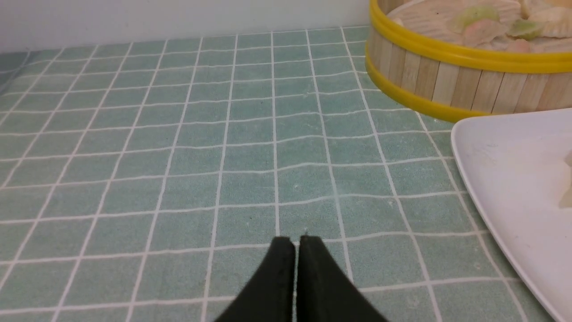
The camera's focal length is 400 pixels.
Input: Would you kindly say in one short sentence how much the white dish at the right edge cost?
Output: I'm afraid the photo can't tell me what the white dish cost.
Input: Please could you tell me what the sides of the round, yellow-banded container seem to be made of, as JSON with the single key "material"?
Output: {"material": "wood or bamboo"}
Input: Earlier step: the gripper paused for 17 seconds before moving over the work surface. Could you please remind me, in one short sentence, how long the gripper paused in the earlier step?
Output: The gripper paused for 17 seconds.
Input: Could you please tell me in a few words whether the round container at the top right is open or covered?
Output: Open, with no lid on
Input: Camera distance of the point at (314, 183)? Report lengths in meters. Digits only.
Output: 0.332
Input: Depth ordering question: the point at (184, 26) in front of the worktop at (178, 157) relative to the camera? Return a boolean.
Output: False
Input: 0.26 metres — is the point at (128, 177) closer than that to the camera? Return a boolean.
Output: False
